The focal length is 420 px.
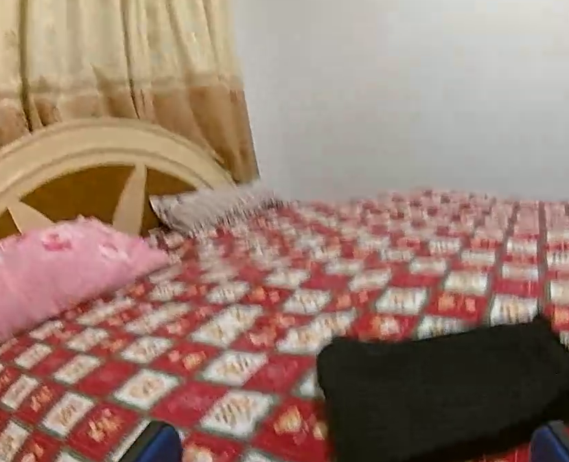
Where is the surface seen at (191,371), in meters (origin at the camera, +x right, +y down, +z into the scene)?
(-0.143, 0.201, 0.588)

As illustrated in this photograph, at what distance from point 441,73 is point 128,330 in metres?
2.162

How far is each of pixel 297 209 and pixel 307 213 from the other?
151 millimetres

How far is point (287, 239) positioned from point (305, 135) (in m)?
1.529

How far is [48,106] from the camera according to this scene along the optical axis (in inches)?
55.24

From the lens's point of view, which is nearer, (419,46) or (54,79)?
(54,79)

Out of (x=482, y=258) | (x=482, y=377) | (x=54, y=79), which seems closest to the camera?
(x=482, y=377)

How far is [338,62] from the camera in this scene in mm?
2477

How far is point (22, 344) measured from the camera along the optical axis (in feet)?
2.648

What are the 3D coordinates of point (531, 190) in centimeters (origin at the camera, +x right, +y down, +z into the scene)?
(136.4, -27.7, 206.7)

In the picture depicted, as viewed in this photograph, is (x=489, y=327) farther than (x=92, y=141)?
No

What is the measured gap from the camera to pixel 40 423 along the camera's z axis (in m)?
0.511

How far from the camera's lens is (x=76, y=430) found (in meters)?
0.478

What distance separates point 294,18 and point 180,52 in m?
0.957

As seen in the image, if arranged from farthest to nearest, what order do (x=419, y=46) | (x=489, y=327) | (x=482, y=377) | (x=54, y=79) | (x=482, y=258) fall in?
(x=419, y=46), (x=54, y=79), (x=482, y=258), (x=489, y=327), (x=482, y=377)

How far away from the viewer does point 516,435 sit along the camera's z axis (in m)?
0.310

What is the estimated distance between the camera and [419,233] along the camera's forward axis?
3.712 ft

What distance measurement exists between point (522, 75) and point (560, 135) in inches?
15.79

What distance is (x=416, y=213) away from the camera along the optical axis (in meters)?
1.377

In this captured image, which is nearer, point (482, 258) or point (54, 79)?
point (482, 258)

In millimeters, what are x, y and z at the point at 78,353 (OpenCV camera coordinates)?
(-398, 211, 705)

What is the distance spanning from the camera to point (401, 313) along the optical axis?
63.9cm

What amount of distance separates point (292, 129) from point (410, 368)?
7.921ft
